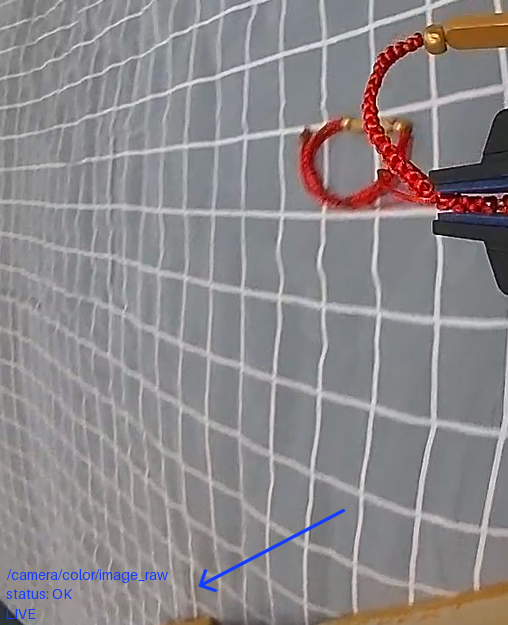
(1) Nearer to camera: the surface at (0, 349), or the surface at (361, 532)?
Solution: the surface at (361, 532)
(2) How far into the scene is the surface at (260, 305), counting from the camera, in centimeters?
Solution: 34.0 cm
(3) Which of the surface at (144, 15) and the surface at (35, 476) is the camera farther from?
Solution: the surface at (35, 476)
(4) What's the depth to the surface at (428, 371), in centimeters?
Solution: 24.5 cm
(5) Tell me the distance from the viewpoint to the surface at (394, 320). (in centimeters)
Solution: 25.8 cm
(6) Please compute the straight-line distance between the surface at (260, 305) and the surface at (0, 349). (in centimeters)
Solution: 63.5 cm
